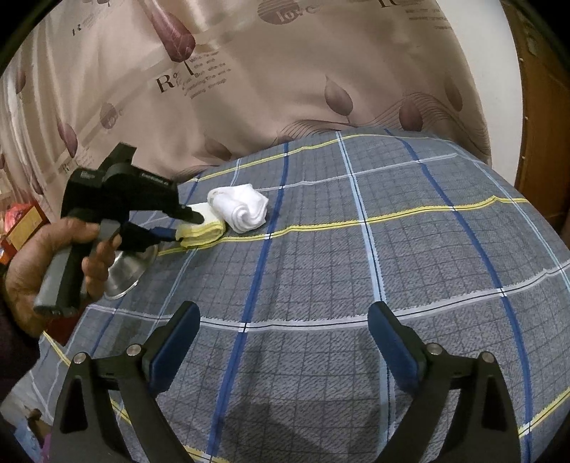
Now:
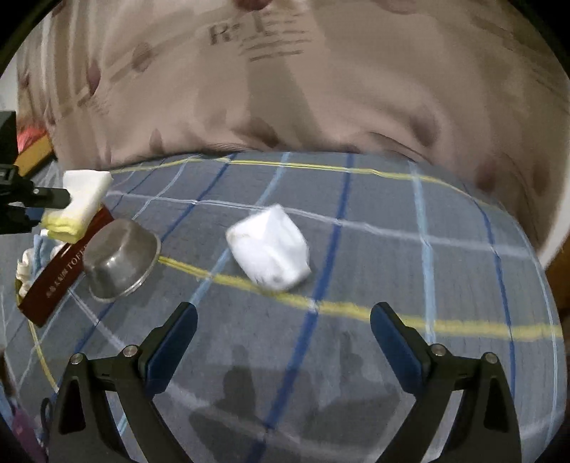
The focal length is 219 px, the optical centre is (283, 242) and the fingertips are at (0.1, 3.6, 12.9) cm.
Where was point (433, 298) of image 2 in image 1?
[363, 206]
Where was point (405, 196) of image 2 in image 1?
[332, 154]
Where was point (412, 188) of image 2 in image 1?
[338, 147]
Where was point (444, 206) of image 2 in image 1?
[367, 150]
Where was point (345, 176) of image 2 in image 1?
[284, 159]
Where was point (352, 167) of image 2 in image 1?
[289, 151]
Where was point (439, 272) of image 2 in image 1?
[367, 190]
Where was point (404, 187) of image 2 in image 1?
[331, 148]
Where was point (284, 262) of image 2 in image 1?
[249, 207]
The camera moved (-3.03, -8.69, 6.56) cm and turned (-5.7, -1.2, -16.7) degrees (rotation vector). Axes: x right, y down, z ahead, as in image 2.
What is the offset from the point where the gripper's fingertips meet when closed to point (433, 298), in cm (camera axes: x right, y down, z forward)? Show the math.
Match in image 1: (363, 206)
Lens distortion: too large to triangulate
Depth by eye: about 16.2 cm
Right of the camera: about 13.7 cm
Down from the camera: about 5.2 cm
From the fingertips = (right, down, depth) - fingertips = (13.7, 5.2, 16.2) - (0.1, 3.6, 12.9) = (13.6, 1.6, 3.3) cm
Between the fingers? no
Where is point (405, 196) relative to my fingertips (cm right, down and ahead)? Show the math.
Match in image 1: (332, 154)
Lens distortion: large, but it has little effect on this depth
Corrected for the turn = (332, 154) rotated by (5.7, 1.2, 16.7) degrees = (367, 147)
Disparity in y = 147 - 196 = -49 px
Pixels from centre = 147 - 242 = -95 px
Depth = (focal length * move down - pixels from centre * move ahead) / disparity = (219 * (-8.69) - (-95) * 6.56) / (-49) = (-1903.11 - (-623.2)) / (-49) = -1279.91 / (-49) = 26.1 cm
Right of the camera: about 16.6 cm
Down from the camera: about -6.3 cm
From the fingertips = (right, down, depth) - fingertips = (16.6, -6.3, 26.1) - (0.1, 3.6, 12.9) = (16.5, -9.9, 13.2) cm
Between the fingers? no
